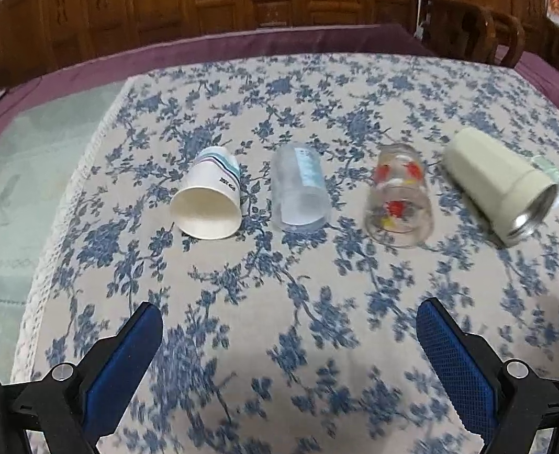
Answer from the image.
> Of the two, the surface at x=77, y=432 and the surface at x=346, y=116, which is closest to the camera?
the surface at x=77, y=432
> which is deeper the surface at x=422, y=377 or the surface at x=324, y=20
the surface at x=324, y=20
> How far does the surface at x=440, y=222 lie from the point of view of this shot?
328 mm
